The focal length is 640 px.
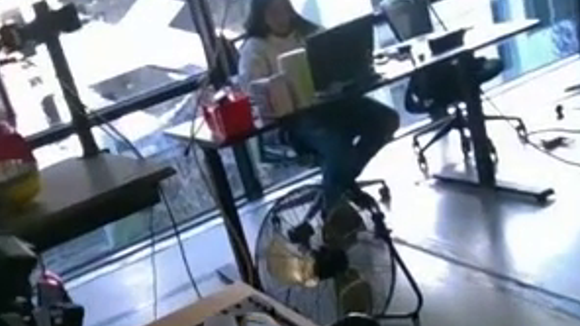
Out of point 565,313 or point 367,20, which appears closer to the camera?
point 565,313

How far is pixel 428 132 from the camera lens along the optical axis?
4.094 metres

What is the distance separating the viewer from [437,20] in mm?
4435

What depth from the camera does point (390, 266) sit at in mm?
2403

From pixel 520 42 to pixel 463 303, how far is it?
9.634 ft

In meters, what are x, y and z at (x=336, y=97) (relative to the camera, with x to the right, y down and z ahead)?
(0.170, -0.253, 2.619)

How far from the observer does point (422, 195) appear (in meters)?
3.583

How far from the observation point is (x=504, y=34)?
2.856 m

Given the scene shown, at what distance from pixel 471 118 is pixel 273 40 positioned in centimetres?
114.7

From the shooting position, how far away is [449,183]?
3673 mm

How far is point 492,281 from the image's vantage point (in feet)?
8.324

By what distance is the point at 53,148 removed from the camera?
3.167 metres

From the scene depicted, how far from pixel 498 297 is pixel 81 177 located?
167.6 centimetres

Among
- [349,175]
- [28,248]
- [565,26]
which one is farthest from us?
[565,26]

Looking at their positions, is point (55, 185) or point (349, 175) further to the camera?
point (349, 175)

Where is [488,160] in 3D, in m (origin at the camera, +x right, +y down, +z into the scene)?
(1.002, -0.002, 3.491)

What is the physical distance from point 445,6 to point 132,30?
85.32 inches

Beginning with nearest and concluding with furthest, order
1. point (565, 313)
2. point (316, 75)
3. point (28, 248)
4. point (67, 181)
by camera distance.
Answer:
point (28, 248) → point (67, 181) → point (565, 313) → point (316, 75)

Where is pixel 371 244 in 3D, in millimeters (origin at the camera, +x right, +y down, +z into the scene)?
(290, 303, 2394)

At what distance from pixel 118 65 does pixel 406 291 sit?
2033mm

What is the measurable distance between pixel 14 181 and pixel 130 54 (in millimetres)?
2450

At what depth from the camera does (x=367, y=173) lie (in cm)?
389.3

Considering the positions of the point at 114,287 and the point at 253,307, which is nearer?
the point at 253,307
